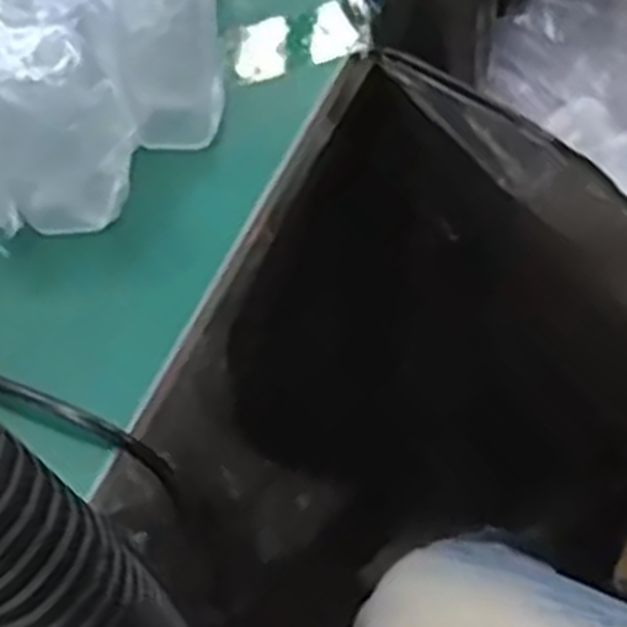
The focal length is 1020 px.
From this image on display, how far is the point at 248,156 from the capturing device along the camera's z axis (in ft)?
1.76

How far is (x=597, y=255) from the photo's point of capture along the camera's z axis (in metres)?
0.61

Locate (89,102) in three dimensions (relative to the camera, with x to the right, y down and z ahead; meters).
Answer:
(-0.096, -0.090, 0.430)

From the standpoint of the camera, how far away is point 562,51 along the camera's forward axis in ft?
2.54

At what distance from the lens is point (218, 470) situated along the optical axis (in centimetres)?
113.8

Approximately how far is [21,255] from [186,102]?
113 millimetres

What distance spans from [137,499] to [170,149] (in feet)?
2.09

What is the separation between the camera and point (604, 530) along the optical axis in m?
1.02

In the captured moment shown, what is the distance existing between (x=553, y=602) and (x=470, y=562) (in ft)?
0.18

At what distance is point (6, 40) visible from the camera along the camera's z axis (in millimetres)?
422

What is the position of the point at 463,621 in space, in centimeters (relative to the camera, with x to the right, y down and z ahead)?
(8.0, 16.7, 56.3)

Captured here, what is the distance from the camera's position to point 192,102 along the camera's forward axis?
20.22 inches

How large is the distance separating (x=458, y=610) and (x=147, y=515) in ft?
1.85

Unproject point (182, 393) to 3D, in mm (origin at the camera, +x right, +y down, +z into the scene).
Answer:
(-150, 91, 1157)

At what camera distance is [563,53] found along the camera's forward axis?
2.545 ft

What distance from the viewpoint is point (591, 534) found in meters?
1.03

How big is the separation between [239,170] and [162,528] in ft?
2.02
